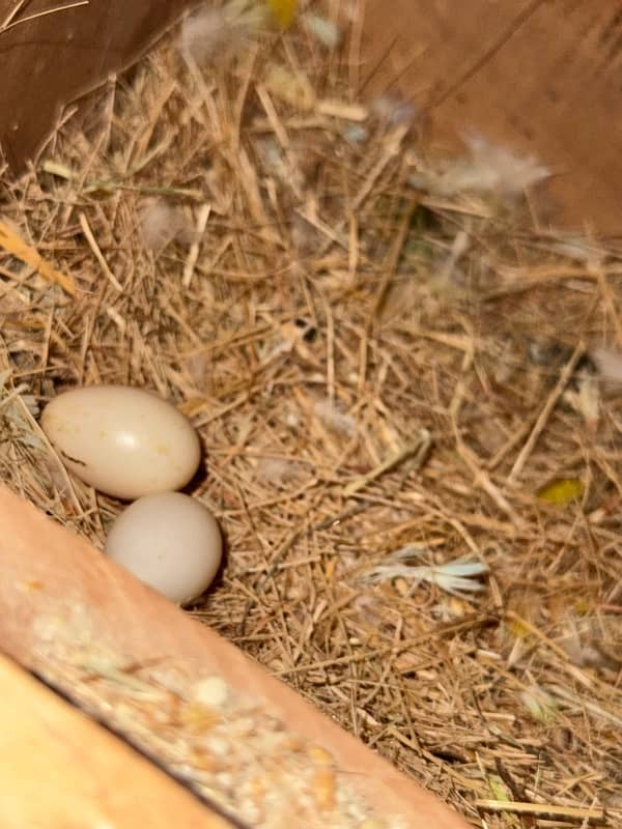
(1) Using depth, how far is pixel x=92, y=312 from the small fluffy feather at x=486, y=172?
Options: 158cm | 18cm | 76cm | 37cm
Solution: 18cm
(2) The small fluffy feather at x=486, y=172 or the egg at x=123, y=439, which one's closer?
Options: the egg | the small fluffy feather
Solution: the egg
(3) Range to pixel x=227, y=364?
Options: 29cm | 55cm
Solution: 55cm
